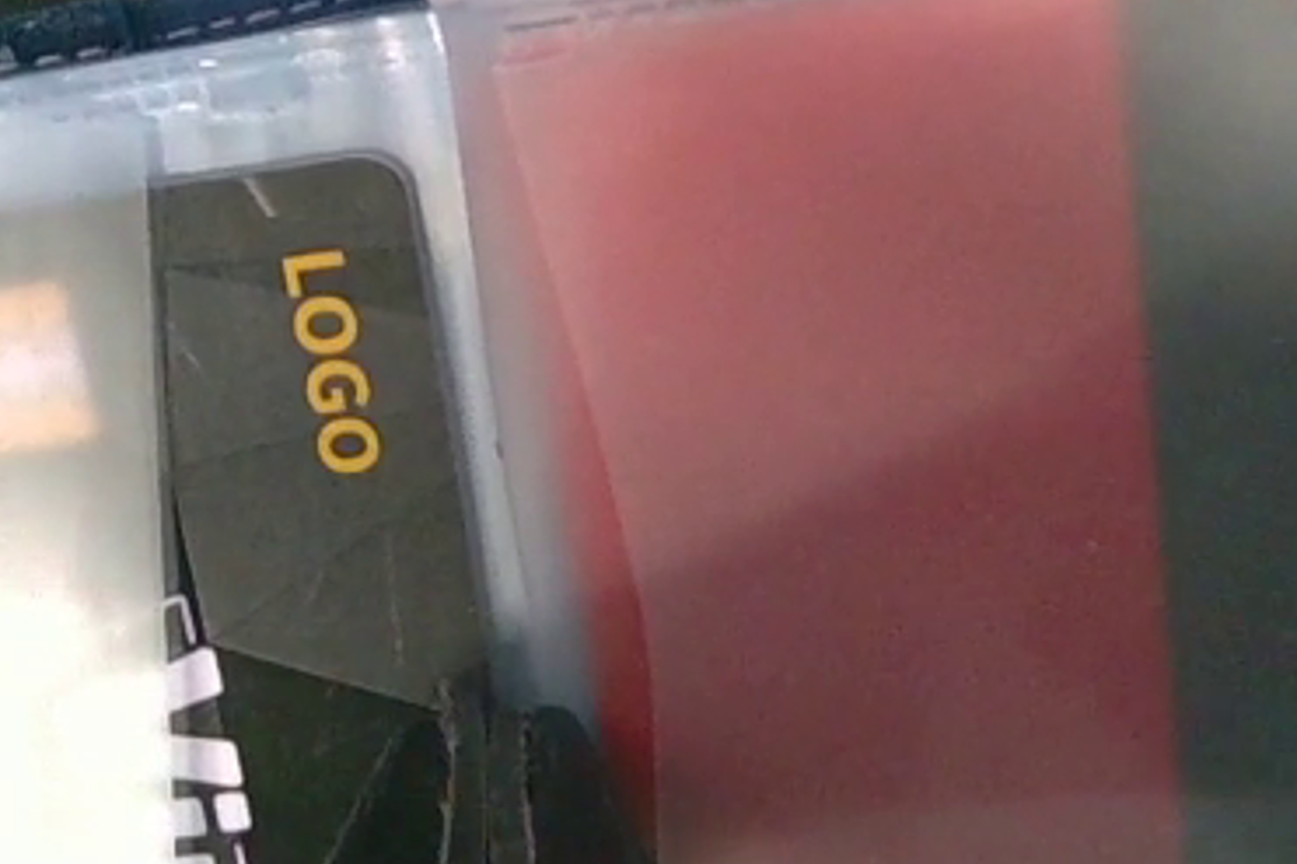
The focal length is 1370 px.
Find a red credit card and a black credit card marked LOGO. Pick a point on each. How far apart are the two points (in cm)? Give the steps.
Red credit card: pixel (917, 519), depth ~ 8.0 cm
Black credit card marked LOGO: pixel (305, 480), depth ~ 8.8 cm
Gap across the image ~ 3.7 cm
Depth gap = 8.8 - 8.0 = 0.8 cm
Straight-line distance = sqrt(gap across the image**2 + depth gap**2) = sqrt(3.7**2 + 0.8**2) = 3.8 cm
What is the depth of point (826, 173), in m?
0.076
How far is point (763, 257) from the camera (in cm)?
7.8
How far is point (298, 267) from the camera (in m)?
0.085
